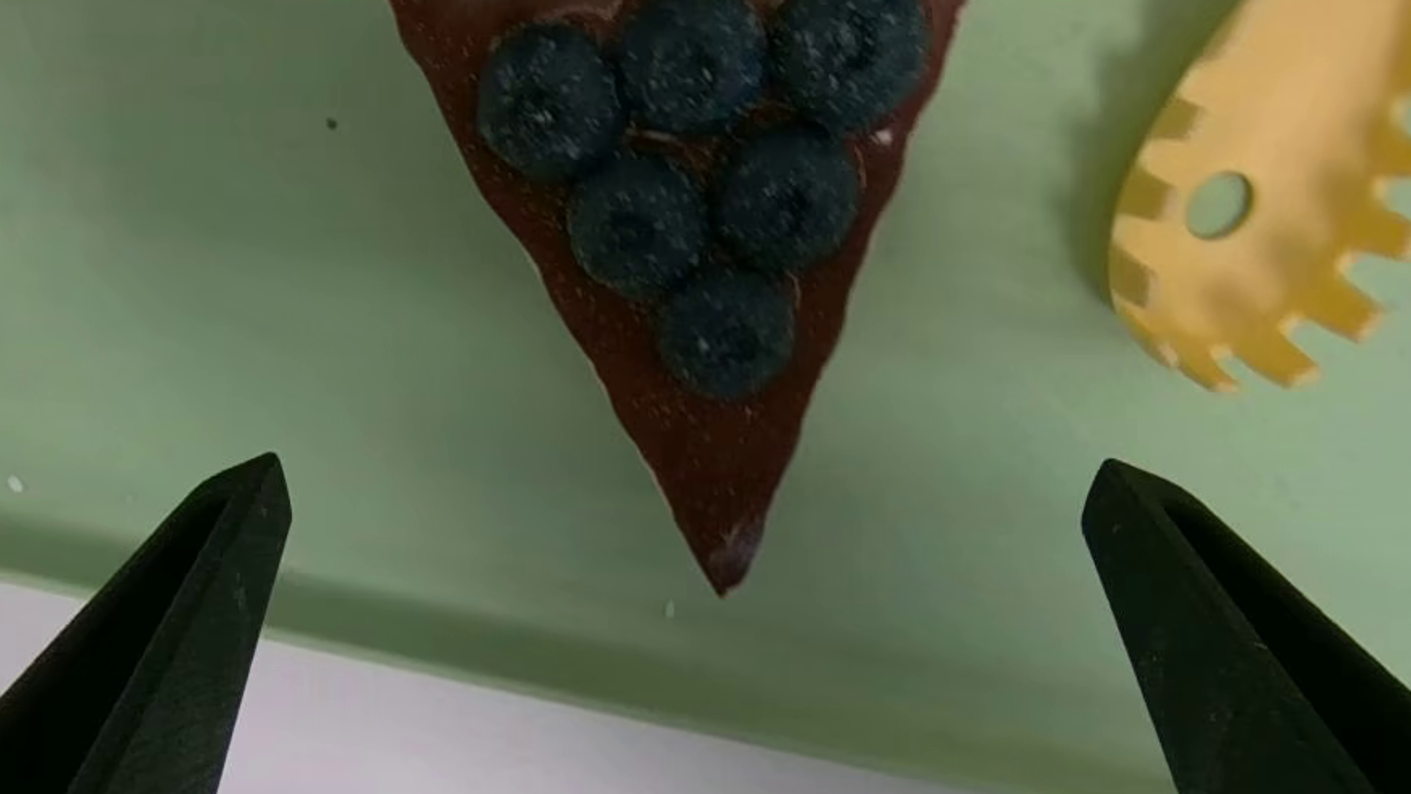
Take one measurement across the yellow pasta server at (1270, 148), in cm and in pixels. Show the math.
Real size ≈ 3.7 cm
Opposite edges: (1167, 98), (1400, 213)
Apparent size = √((1400 − 1167)² + (213 − 98)²) = 260 px
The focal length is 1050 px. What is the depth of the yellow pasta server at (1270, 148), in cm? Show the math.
Distance = focal length × real size ÷ apparent size = 1050 × 3.7 ÷ 260 = 14.9 cm
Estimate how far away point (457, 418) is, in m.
0.180
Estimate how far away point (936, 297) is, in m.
0.166
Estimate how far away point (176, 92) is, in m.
0.162
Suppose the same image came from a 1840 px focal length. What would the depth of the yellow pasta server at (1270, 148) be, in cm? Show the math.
Distance = focal length × real size ÷ apparent size = 1840 × 3.7 ÷ 260 = 26.2 cm
